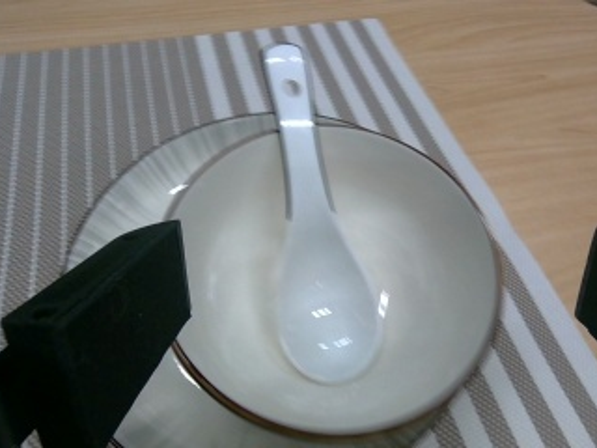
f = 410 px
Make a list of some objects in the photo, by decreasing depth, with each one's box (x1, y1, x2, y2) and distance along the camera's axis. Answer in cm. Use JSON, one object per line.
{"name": "white ceramic plate", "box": [71, 118, 498, 446], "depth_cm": 16.7}
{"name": "white spoon", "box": [263, 45, 382, 385], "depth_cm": 16.1}

